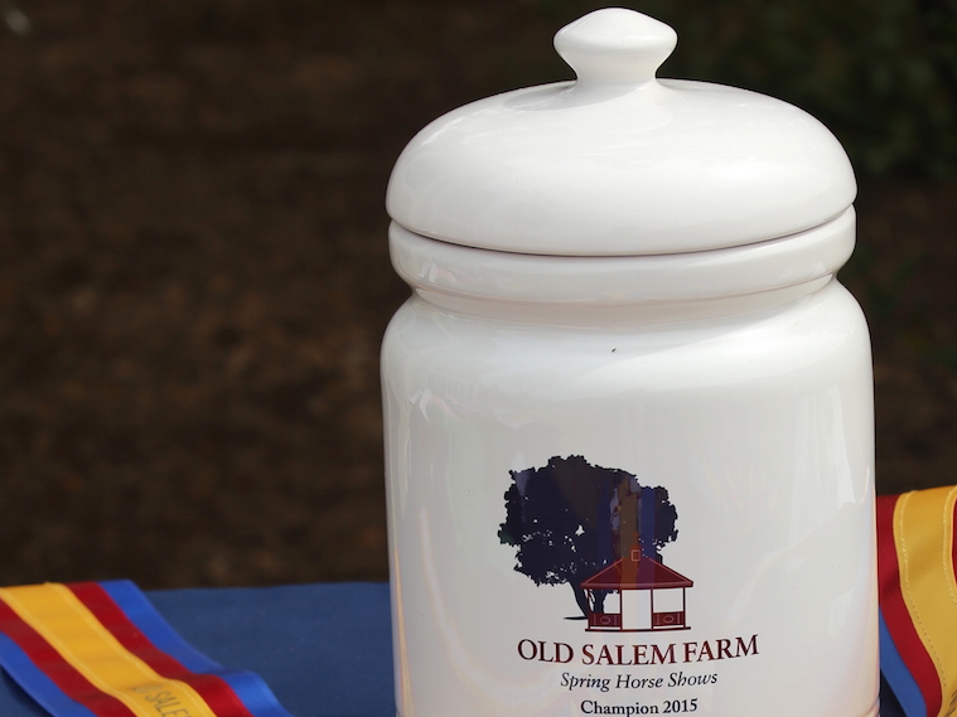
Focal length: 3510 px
**Question:** How long does the jar lid measure from end to end?
a. 5.5in
b. 10.7in
**Answer:** a

**Question:** The jar lid is how far from the camera?
a. 19.5in
b. 42.7in
**Answer:** b

**Question:** how far away is the white ceramic jar @ <627, 460> from the jar lid @ <619, 160>
a. 3.6in
b. 1.4in
c. 2.3in
**Answer:** a

